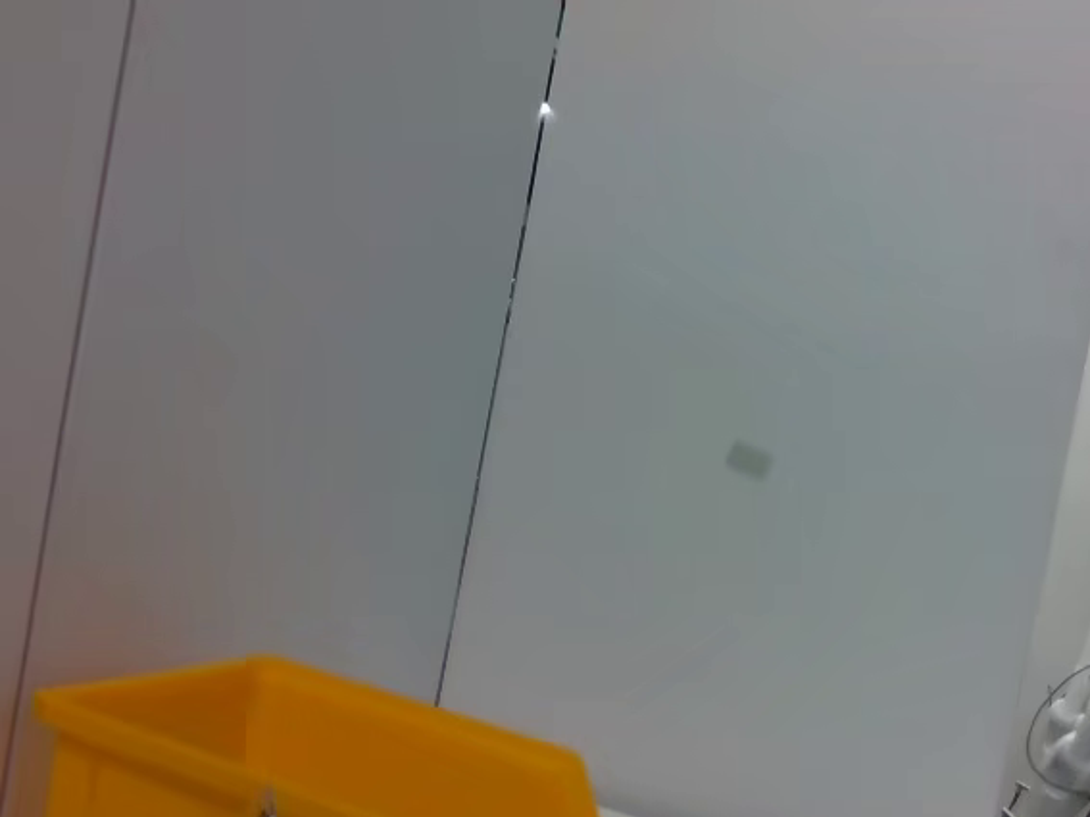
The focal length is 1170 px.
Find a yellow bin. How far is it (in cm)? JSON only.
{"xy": [329, 771], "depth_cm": 57.0}
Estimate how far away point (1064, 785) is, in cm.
185.6
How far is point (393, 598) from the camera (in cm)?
79.2
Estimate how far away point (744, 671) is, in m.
0.825
